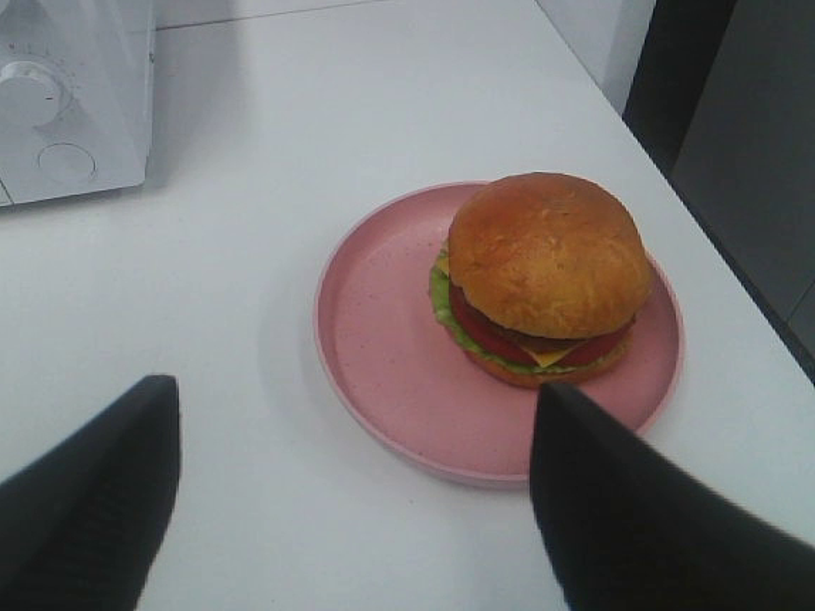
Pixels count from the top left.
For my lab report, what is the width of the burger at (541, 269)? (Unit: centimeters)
about 10.1 centimeters
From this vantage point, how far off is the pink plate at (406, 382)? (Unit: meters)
about 0.399 meters
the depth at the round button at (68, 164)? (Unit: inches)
about 19.1 inches
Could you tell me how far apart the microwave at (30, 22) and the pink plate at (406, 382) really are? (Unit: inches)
about 11.6 inches
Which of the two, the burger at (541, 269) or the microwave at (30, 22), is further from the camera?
the microwave
